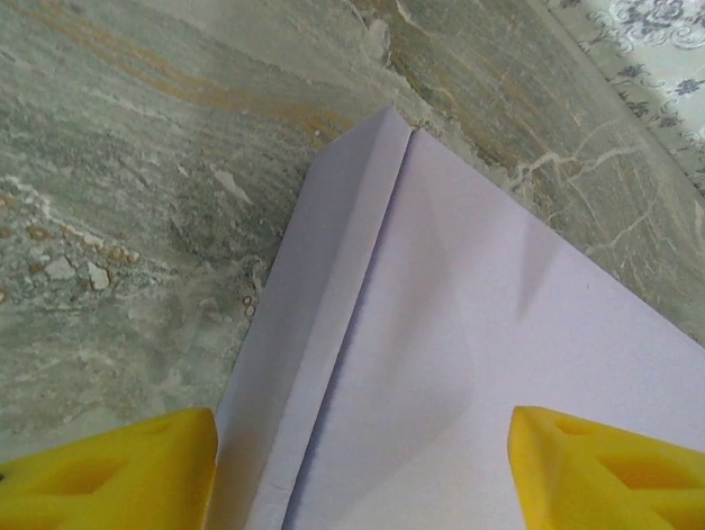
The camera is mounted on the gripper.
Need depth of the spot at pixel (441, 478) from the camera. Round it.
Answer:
10 centimeters
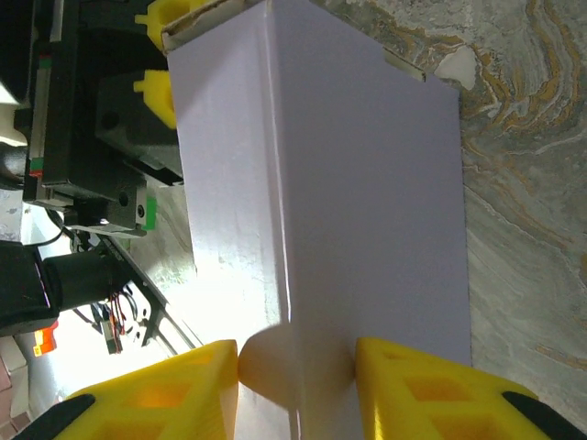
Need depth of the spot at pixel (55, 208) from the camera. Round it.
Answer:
13 centimeters
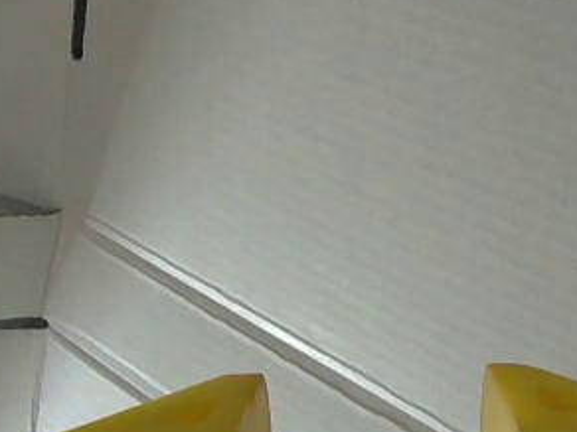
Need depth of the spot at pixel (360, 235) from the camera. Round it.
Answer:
19 centimeters
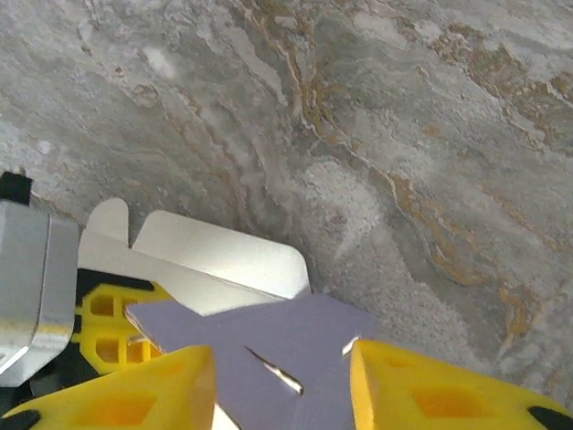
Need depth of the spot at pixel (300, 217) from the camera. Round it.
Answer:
29 centimeters
